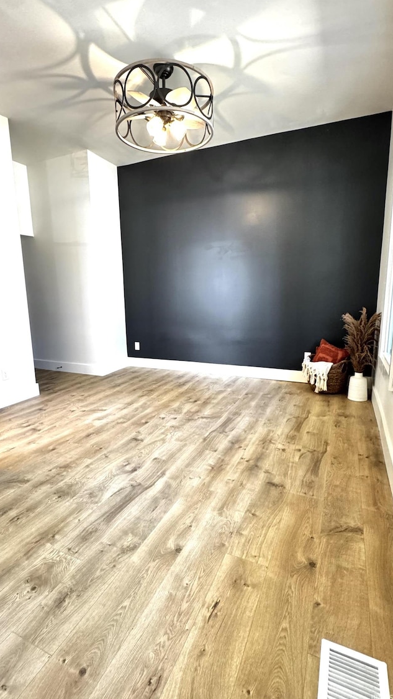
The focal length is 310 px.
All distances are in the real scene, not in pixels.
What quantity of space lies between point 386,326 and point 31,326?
4.69 m

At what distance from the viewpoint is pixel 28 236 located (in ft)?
14.7

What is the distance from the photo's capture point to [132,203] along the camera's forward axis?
4426mm

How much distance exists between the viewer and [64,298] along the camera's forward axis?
447 cm

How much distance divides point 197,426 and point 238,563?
1361mm

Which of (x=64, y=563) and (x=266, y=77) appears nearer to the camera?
(x=64, y=563)

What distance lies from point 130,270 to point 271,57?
2935 mm

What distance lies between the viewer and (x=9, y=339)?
3272 millimetres

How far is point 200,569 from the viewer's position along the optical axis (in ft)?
4.20

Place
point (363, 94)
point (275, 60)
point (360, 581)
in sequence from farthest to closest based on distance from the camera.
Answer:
point (363, 94), point (275, 60), point (360, 581)

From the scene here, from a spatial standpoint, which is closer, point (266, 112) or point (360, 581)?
point (360, 581)

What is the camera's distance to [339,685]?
89 cm

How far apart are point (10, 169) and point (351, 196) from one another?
11.5 feet

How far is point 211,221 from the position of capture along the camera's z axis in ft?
13.1

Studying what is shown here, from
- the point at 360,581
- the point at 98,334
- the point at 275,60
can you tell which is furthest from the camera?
the point at 98,334

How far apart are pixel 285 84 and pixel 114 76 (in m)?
1.40

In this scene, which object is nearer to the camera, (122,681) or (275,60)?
(122,681)

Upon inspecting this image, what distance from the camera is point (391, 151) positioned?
295 cm

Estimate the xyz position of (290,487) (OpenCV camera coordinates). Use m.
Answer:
(0.54, 0.80, 1.80)

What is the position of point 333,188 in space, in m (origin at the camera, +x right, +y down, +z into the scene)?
(1.47, -1.74, 3.39)

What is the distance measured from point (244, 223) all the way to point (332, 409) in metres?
2.37

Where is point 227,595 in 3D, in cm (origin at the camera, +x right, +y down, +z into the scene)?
(12, 92, 117)

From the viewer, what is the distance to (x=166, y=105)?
6.05 feet
